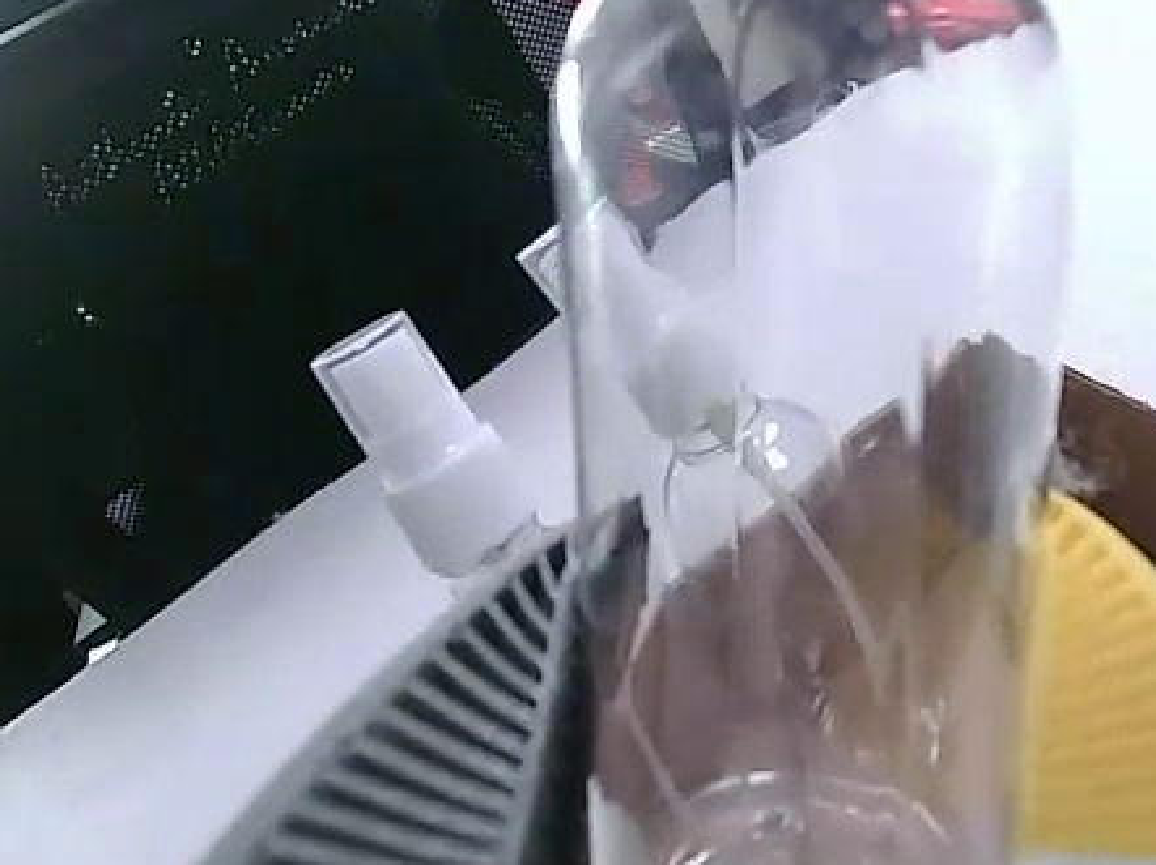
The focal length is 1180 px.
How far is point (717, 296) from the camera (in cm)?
9.6
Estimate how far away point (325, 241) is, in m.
0.583
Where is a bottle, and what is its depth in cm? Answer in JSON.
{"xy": [453, 489], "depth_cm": 19.9}
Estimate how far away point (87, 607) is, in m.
0.611
